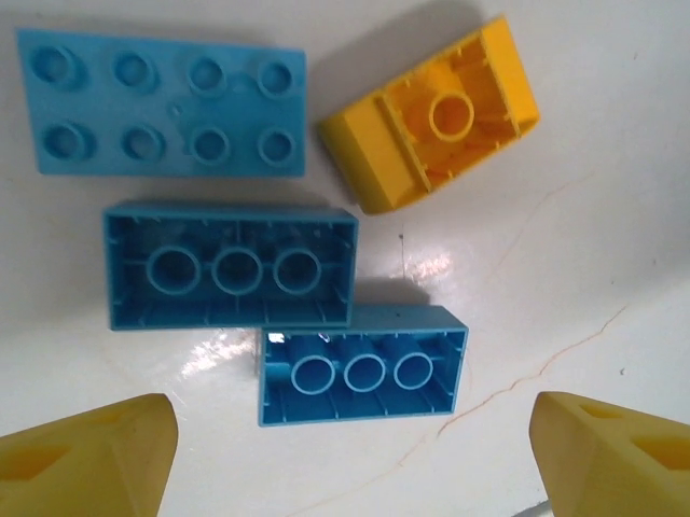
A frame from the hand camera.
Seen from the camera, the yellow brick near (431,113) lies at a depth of 11.4 centimetres.
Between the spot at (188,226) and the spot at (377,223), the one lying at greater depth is the spot at (377,223).
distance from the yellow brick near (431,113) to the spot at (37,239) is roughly 11.6 centimetres
